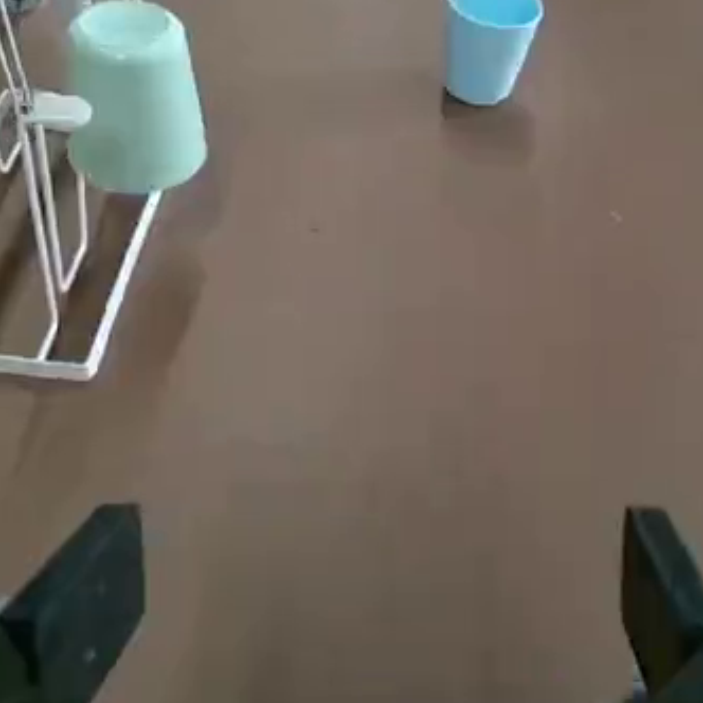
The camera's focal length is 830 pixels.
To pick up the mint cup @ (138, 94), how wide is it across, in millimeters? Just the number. 58
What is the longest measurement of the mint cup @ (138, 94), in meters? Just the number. 0.102
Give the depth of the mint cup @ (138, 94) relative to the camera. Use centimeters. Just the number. 41.3
